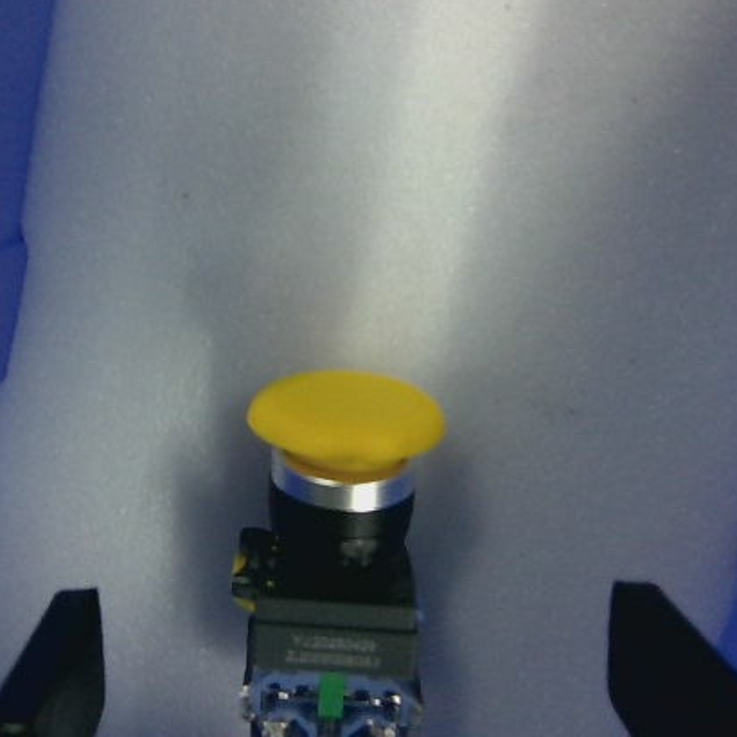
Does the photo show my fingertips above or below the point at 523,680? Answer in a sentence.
The fingertips appear above the point at 523,680 in the photo.
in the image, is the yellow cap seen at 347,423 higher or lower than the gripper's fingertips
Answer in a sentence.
In the image, the yellow cap seen at 347,423 appears higher than the gripper's fingertips.
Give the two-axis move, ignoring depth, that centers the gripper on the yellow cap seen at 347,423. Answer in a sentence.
The in-plane displacement between the gripper axis and the yellow cap seen at 347,423 amounts to 0.0 inches left and 1.3 inches up.
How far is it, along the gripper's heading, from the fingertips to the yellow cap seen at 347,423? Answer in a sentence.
The axial distance from the jaws to the yellow cap seen at 347,423 is 0.4 inches.
